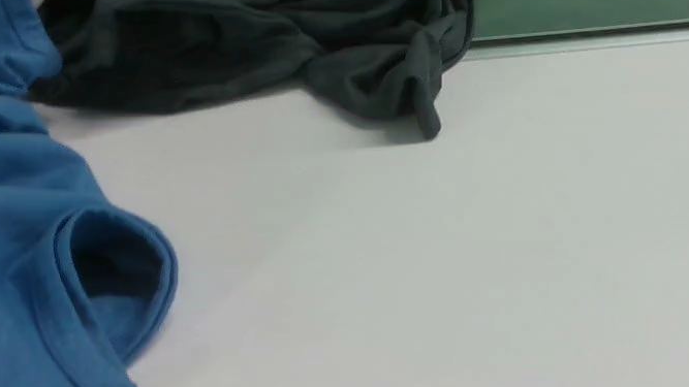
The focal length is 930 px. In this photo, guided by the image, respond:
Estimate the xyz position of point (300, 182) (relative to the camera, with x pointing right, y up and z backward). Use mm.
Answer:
(-21, 5, -442)

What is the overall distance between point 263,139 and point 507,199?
0.13 m

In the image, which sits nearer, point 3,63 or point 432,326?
point 432,326

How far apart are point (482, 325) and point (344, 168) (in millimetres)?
128

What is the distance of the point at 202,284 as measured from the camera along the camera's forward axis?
386 millimetres

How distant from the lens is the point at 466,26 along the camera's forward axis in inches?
21.62

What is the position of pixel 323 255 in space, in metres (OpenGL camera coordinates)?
(-0.009, -0.026, -0.394)

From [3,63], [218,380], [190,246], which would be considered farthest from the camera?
[3,63]

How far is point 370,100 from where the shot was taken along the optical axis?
47.7cm

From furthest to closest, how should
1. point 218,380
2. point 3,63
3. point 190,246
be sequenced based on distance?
point 3,63 > point 190,246 > point 218,380

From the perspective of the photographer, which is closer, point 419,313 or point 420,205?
point 419,313

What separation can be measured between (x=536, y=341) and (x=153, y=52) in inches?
10.42

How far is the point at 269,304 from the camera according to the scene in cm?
37.1

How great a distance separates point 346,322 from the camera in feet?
1.18

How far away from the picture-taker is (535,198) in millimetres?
413

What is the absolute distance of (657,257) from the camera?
0.37m

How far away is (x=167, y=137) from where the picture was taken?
48.7 centimetres

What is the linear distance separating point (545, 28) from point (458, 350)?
0.28 meters

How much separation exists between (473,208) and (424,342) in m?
0.09

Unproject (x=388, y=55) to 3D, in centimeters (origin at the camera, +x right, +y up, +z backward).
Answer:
(2.4, 7.5, -50.4)

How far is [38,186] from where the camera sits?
0.40m

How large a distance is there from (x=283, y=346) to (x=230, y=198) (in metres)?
0.10

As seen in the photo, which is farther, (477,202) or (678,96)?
(678,96)
